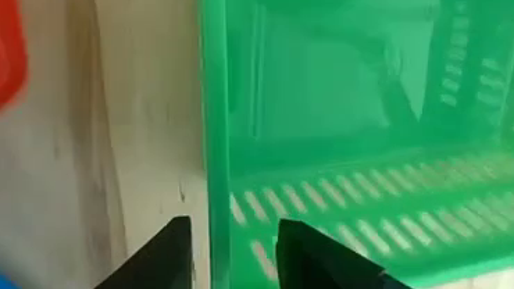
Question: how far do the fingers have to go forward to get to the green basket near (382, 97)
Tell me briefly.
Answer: 75 millimeters more.

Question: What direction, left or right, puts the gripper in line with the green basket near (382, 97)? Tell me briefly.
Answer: Right, I think.

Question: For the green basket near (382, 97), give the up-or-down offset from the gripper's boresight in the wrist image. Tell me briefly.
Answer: Shift 15 millimeters up to line up.

